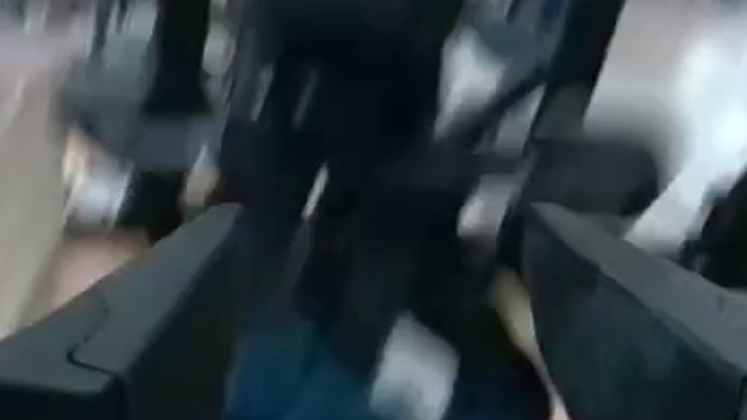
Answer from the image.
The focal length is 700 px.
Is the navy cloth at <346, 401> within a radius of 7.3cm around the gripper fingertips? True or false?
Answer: False.
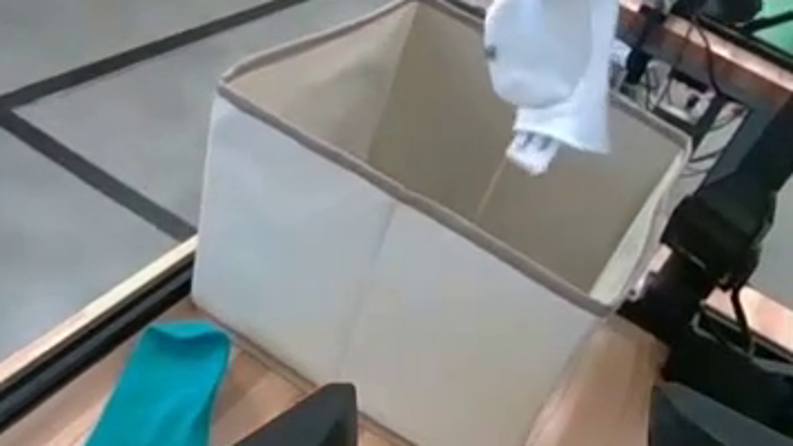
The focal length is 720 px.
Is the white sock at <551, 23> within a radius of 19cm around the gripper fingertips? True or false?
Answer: False.
